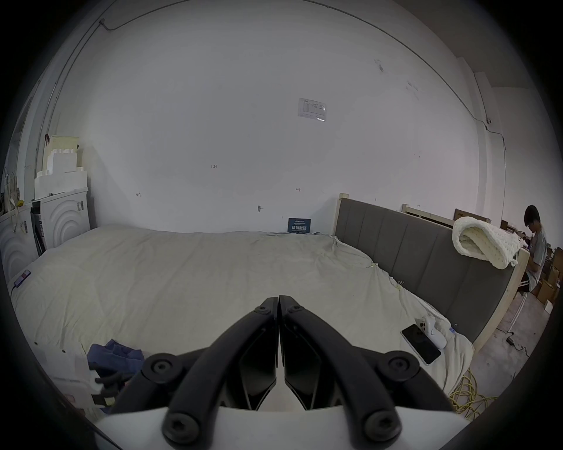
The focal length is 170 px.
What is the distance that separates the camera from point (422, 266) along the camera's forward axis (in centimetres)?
46.8

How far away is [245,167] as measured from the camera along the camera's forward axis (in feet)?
3.59

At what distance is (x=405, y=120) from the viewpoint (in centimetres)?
116.9

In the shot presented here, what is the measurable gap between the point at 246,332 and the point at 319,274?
0.65m

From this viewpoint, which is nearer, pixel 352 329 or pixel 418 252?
pixel 352 329

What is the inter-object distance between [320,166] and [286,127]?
38.1cm

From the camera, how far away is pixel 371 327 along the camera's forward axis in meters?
0.39

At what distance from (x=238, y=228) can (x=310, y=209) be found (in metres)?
0.56

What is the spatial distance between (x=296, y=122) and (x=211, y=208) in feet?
2.88

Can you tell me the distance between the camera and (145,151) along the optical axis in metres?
0.90

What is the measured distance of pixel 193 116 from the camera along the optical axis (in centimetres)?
91.6

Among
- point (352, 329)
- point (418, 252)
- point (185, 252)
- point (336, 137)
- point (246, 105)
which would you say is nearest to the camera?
point (352, 329)

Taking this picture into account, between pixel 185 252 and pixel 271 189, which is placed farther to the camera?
pixel 271 189

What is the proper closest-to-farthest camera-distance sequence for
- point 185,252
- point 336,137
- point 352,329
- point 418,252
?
point 352,329 → point 418,252 → point 185,252 → point 336,137

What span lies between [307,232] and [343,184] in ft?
1.58

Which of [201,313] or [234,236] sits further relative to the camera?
[234,236]

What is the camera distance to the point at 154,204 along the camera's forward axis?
102.4cm

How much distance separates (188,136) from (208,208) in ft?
1.81

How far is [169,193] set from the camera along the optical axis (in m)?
1.03

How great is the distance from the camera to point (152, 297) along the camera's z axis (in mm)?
408

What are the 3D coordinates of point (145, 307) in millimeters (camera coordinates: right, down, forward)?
(-421, 252, 358)

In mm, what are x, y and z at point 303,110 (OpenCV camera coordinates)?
(158, -854, 1045)

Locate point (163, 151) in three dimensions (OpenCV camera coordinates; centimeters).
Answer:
(-86.1, -53.7, 94.2)
